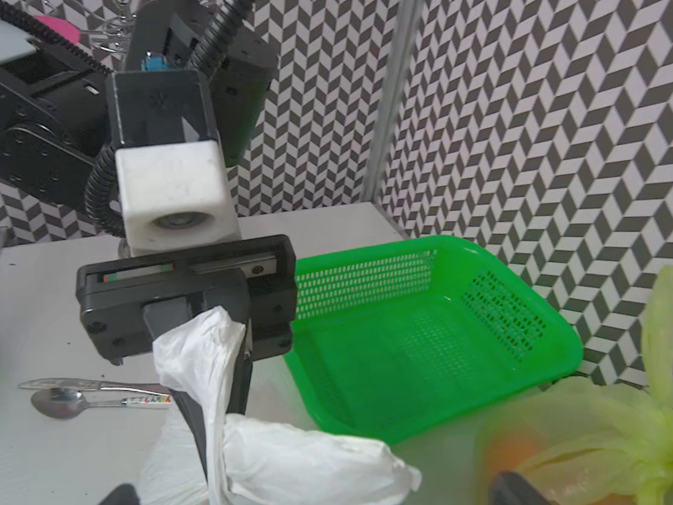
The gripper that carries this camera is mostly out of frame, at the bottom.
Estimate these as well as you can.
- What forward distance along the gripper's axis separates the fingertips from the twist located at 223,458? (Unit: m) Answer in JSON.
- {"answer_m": 0.035}
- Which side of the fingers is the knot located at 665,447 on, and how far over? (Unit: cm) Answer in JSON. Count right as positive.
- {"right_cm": 28.1}
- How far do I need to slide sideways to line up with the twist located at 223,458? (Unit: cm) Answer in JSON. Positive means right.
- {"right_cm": -2.4}
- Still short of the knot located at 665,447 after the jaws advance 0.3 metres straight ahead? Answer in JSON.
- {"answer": false}
